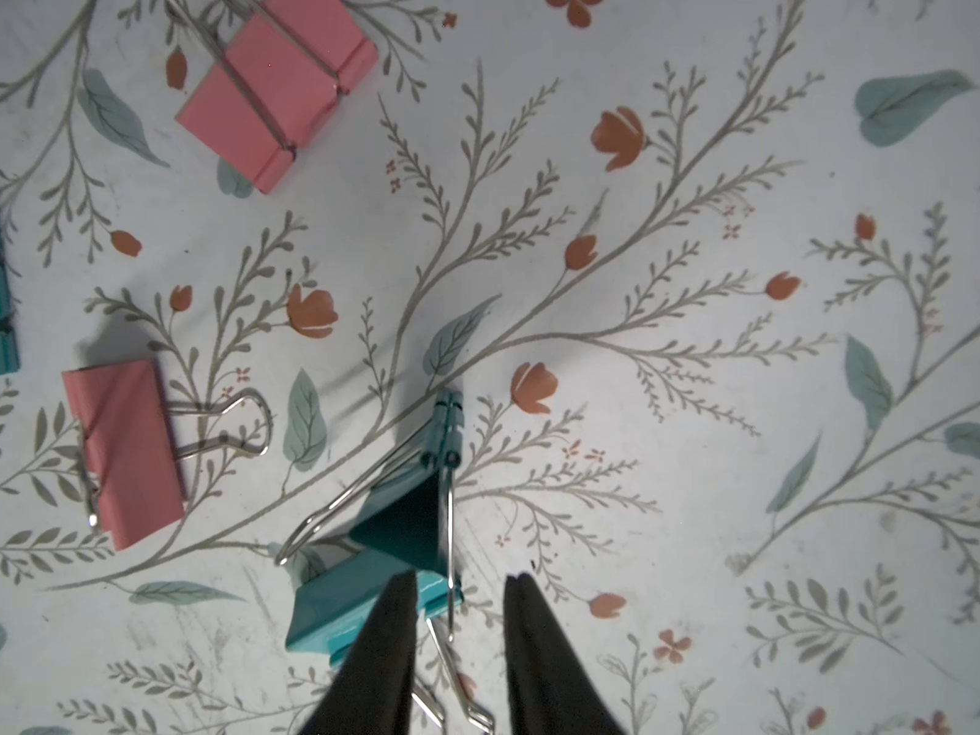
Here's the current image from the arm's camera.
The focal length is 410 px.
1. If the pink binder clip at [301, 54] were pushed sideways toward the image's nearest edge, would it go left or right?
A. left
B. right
A
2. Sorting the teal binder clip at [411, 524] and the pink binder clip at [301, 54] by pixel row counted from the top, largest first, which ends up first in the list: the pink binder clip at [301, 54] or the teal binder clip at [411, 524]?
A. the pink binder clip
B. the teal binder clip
B
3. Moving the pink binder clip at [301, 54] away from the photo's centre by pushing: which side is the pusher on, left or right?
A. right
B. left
A
